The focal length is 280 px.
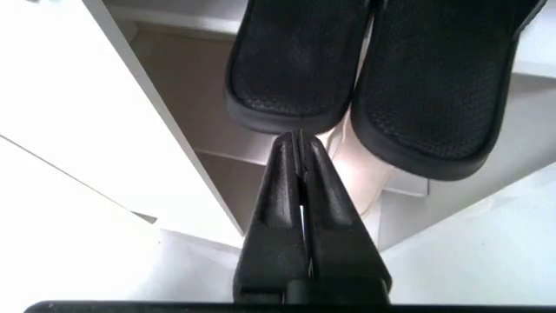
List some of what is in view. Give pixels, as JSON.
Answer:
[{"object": "black slippers", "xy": [295, 60]}]

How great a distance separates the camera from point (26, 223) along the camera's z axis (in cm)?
75.8

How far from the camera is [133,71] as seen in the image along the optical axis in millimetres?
293

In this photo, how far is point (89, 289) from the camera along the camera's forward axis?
68.6 centimetres

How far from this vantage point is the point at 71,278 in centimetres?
69.4
